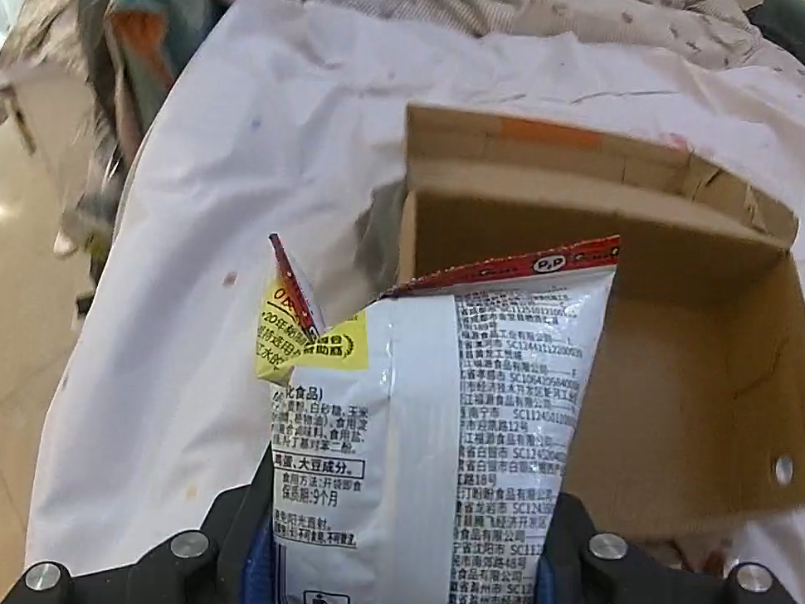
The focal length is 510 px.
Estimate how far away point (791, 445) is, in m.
0.263
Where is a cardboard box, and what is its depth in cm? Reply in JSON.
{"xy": [704, 429], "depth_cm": 32.7}
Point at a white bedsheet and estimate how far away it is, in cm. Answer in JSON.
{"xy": [280, 129], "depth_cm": 46.4}
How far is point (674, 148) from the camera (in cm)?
42.0
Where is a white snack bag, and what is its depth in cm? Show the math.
Location: (423, 421)
Edge pixels: (272, 443), (568, 443)
Size in pixels = 568 - 272 = 296 px
True size ~ 5.1 cm
Distance = focal length * true size / size in pixels = 510 * 5.1 / 296 = 8.8 cm
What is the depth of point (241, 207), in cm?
40.9
